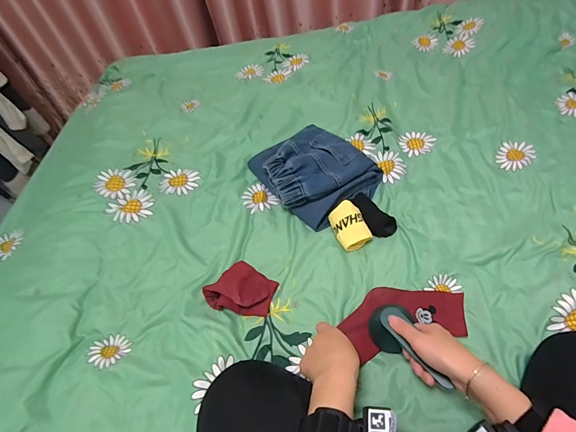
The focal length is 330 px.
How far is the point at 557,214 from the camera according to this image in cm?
61.5

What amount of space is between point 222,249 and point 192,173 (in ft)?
0.790

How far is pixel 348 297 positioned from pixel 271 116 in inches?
22.14

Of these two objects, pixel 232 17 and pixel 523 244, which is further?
pixel 232 17

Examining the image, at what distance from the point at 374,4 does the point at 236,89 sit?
38.71 inches

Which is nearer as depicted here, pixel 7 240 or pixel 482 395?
pixel 482 395

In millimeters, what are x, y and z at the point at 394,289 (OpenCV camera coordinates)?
(189, 129, 573)

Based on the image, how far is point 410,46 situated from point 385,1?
2.214 ft

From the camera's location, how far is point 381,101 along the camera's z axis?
0.899m

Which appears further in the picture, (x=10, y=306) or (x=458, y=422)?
(x=10, y=306)

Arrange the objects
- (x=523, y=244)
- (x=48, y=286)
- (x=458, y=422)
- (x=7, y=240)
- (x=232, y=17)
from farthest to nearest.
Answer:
(x=232, y=17) > (x=7, y=240) > (x=48, y=286) > (x=523, y=244) > (x=458, y=422)

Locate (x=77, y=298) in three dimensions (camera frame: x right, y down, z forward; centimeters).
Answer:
(-37.3, 14.7, 63.5)

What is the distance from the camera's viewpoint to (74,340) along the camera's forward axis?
592mm

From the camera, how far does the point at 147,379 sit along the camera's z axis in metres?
0.534

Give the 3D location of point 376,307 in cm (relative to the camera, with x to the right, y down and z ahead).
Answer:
(15.4, 15.7, 56.3)

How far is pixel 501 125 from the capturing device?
77.4 cm

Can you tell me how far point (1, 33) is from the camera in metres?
1.590

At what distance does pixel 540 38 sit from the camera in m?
0.948

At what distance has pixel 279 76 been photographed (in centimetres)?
105.3

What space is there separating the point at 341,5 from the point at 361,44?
0.623 meters

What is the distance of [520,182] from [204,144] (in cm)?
74.9

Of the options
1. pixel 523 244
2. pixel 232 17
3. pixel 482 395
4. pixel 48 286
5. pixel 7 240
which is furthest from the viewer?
pixel 232 17

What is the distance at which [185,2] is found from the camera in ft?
4.859
